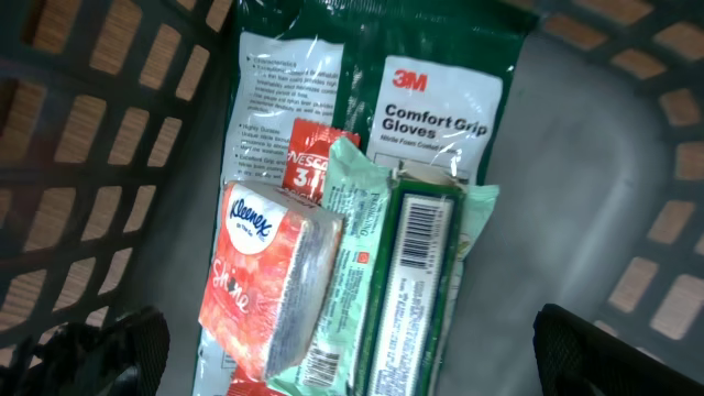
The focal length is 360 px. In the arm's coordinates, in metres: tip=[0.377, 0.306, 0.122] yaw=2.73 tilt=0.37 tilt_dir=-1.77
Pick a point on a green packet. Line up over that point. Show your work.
Green packet: at (409, 290)
Going straight down, the gripper lands at: (361, 260)
Offset right in the image ~ 0.019 m
Offset up in the image ~ -0.005 m
Image right, in the arm's axes = (cos(yaw), sin(yaw)) = (cos(2.73), sin(2.73)) = (-0.916, 0.400)
Image up, in the arm's axes = (-sin(yaw), cos(yaw)) = (-0.400, -0.916)
Move = offset right * image right + offset up * image up = 0.019 * (-0.916, 0.400) + (-0.005) * (-0.400, -0.916) = (-0.015, 0.012) m
New position = tip + move = (0.377, 0.306) + (-0.015, 0.012) = (0.362, 0.318) m
Length of the move = sqrt((-0.015)**2 + 0.012**2) = 0.019 m
Lined up before moving (within 0.02 m)? 0.019 < 0.02, so yes
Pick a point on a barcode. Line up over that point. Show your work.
Barcode: at (321, 367)
Going straight down, the gripper lands at: (361, 260)
Offset right in the image ~ -0.018 m
Offset up in the image ~ -0.052 m
Image right, in the arm's axes = (cos(yaw), sin(yaw)) = (cos(2.73), sin(2.73)) = (-0.916, 0.400)
Image up, in the arm's axes = (-sin(yaw), cos(yaw)) = (-0.400, -0.916)
Move = offset right * image right + offset up * image up = -0.018 * (-0.916, 0.400) + (-0.052) * (-0.400, -0.916) = (0.037, 0.040) m
New position = tip + move = (0.377, 0.306) + (0.037, 0.040) = (0.414, 0.346) m
Length of the move = sqrt(0.037**2 + 0.040**2) = 0.054 m
Lined up before moving (within 0.02 m)? 0.054 >= 0.02, so no
